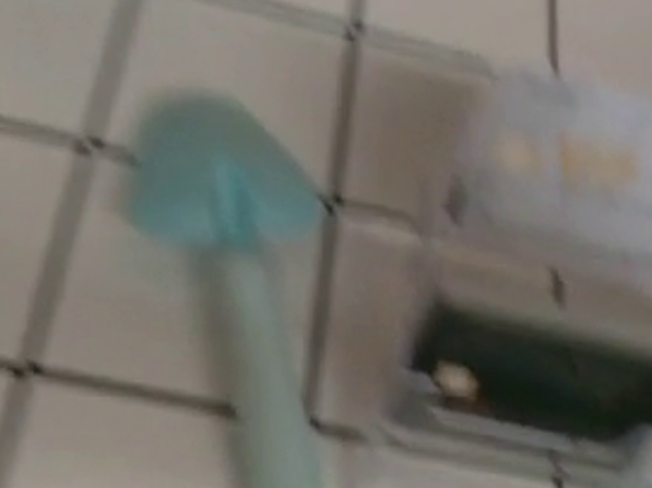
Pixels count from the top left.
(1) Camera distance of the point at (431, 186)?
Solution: Around 41.4 centimeters.
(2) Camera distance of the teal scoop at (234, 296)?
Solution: Around 33.4 centimeters.
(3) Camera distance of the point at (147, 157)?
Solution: Around 36.4 centimeters.
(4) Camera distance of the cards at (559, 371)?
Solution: Around 30.1 centimeters.
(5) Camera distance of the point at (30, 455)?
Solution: Around 30.8 centimeters.
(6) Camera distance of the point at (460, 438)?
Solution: Around 32.6 centimeters.
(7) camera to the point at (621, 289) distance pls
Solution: Around 31.3 centimeters.
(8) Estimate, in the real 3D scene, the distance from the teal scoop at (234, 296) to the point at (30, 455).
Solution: Around 8.7 centimeters.
